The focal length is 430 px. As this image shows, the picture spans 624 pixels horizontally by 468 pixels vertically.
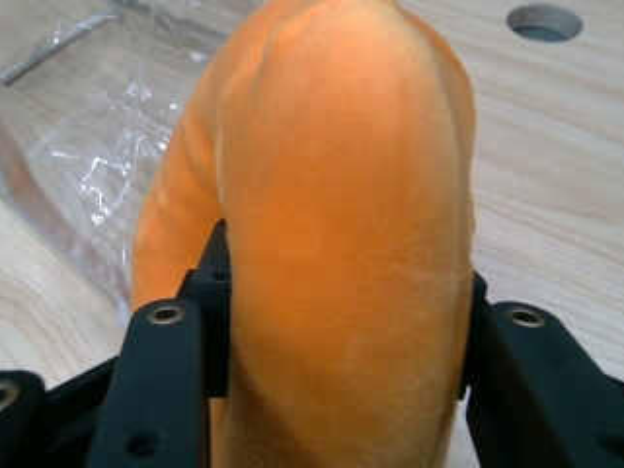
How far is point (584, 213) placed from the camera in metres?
0.221

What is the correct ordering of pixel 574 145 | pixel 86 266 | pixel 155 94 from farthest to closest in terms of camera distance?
pixel 155 94, pixel 574 145, pixel 86 266

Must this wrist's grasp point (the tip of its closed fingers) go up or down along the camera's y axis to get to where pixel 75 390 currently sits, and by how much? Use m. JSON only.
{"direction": "down", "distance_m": 0.018}

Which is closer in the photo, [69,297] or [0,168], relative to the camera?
[0,168]

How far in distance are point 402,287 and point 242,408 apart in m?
0.035

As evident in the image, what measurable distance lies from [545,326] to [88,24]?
40.4cm

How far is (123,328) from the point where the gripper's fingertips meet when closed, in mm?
131

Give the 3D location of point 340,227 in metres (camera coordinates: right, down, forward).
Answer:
(0.004, -0.001, 0.067)

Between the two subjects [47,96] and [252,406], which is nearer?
[252,406]

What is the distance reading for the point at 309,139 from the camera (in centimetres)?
6.7

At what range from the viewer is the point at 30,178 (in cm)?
13.1

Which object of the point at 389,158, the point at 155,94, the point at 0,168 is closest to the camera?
the point at 389,158

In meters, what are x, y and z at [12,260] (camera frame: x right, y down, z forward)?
(-0.165, 0.015, 0.222)

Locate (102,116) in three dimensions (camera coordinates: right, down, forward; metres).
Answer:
(-0.145, -0.082, 0.284)

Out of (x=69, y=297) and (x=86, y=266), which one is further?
(x=69, y=297)

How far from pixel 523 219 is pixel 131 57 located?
295 mm

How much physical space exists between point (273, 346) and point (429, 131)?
4.2 cm

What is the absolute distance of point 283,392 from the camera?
0.069 meters

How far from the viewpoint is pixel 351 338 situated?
0.067m

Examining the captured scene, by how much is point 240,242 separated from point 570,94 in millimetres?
274

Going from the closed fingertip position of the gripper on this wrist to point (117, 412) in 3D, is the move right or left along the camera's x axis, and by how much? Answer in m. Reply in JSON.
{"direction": "left", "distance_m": 0.026}

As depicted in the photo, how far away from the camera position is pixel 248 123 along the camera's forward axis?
73 mm

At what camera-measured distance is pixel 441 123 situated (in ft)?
0.220

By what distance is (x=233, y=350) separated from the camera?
0.076 meters

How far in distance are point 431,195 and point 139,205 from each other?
0.207 m

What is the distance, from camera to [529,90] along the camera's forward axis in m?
0.273

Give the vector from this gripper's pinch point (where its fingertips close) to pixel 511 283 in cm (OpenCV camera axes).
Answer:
(9.0, 1.7, 8.9)
